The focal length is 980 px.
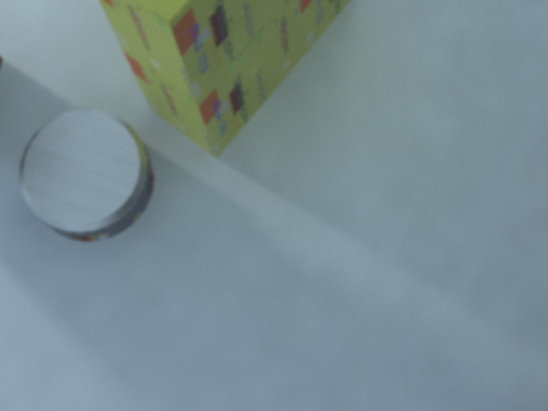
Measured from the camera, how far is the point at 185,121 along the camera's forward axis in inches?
25.10

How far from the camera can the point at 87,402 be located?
2.068 feet

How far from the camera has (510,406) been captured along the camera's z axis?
61.5cm

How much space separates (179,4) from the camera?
18.85 inches

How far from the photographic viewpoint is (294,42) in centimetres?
65.3
